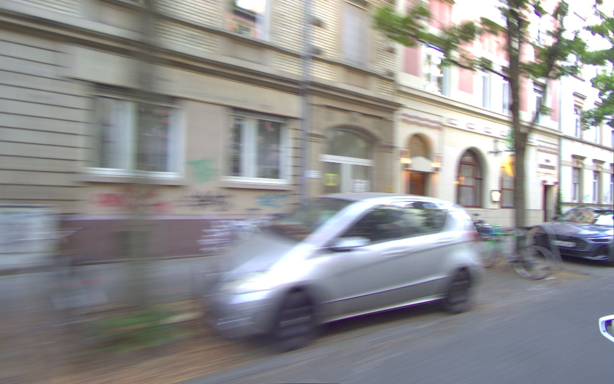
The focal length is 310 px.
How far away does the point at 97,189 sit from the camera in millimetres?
6200

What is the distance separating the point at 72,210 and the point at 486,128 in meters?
14.0

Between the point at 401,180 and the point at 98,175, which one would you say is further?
the point at 401,180

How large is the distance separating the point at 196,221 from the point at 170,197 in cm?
73

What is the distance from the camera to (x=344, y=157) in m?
9.59

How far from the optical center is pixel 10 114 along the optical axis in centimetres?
555

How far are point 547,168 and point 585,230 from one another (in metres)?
9.55

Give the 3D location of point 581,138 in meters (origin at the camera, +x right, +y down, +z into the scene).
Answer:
(15.21, -3.02, 17.60)

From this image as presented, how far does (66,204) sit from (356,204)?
562cm

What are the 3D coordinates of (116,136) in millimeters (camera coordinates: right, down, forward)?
(-3994, -1149, 6509)

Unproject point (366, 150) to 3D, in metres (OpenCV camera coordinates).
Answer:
(1.87, -1.36, 10.22)

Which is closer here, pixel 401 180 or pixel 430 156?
pixel 401 180

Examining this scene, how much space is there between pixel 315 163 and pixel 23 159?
605 cm

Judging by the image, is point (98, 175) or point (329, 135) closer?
point (98, 175)

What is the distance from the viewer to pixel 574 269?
702cm

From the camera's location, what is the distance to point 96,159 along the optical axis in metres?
6.57

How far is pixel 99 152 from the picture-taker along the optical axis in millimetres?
6714

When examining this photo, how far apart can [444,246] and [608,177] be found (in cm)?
2415

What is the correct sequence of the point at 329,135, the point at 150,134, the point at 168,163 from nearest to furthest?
the point at 150,134 → the point at 168,163 → the point at 329,135

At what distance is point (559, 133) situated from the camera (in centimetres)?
1650

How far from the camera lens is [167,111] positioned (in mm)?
7350

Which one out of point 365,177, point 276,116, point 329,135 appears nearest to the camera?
point 276,116

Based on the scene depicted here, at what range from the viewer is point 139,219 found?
3289mm
